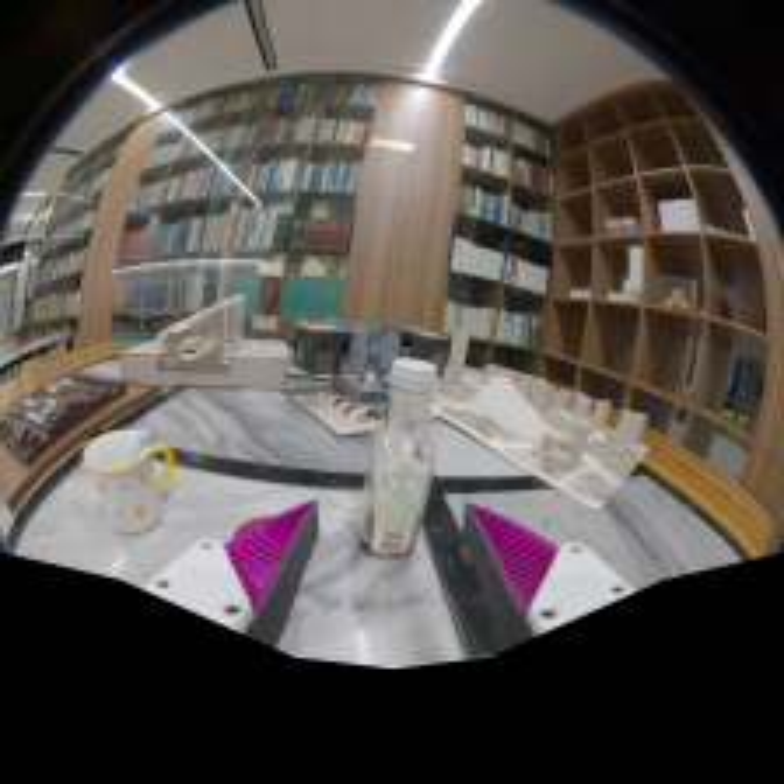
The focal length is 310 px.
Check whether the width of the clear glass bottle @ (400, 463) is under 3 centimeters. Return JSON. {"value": false}
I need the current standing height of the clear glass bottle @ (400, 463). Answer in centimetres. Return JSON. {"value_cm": 20.2}
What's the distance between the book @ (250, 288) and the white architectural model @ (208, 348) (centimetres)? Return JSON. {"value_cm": 158.6}
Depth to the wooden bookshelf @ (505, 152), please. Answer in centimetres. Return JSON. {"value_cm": 200.2}
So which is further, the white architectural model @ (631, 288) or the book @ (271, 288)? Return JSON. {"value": "book"}
